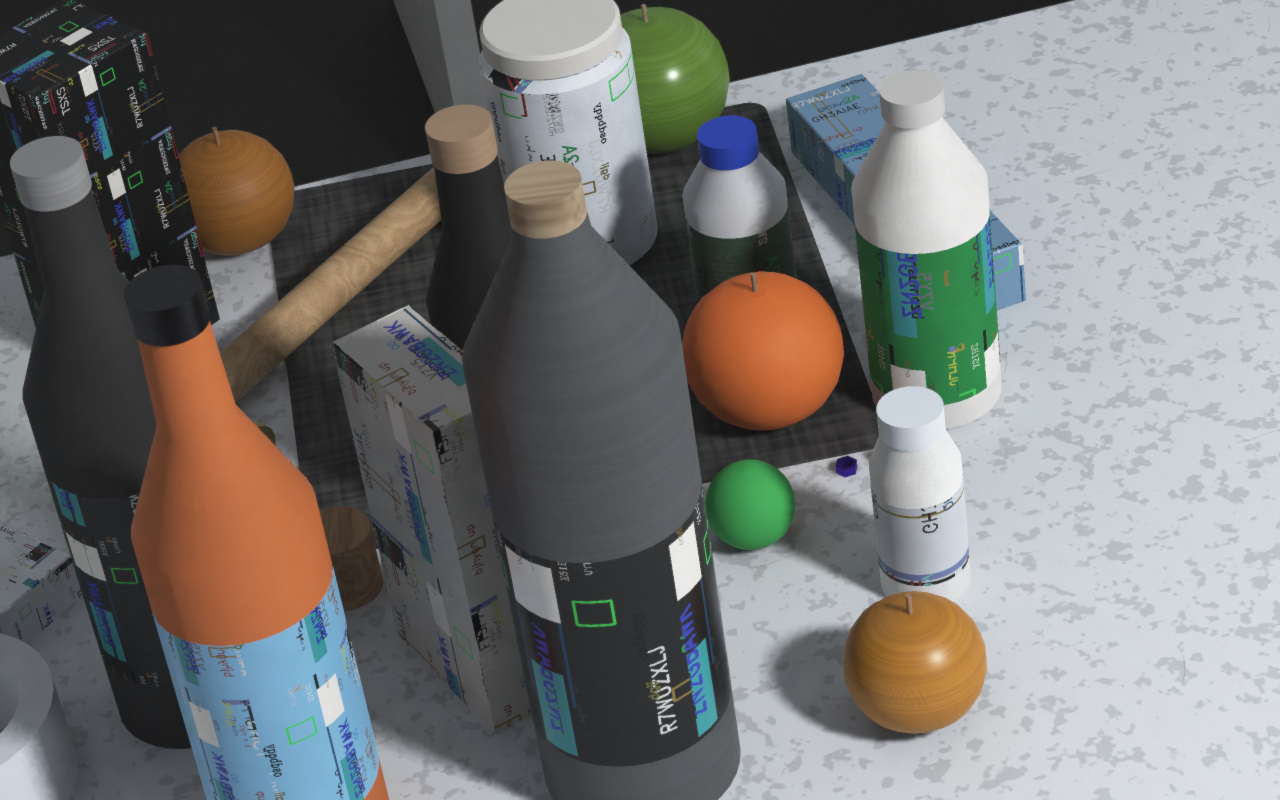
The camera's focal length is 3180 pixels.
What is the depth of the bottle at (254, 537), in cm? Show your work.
True span: about 7.5 cm
Edges: (139, 566), (321, 521)
Span in the image = sqrt((321 - 139)^2 + (566 - 521)^2) = 187 px
Depth = focal length * true span / span in the image = 3180 * 7.5 / 187 = 127.5 cm
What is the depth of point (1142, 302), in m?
1.629
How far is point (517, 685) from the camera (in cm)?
142.8
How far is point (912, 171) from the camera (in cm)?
148.7
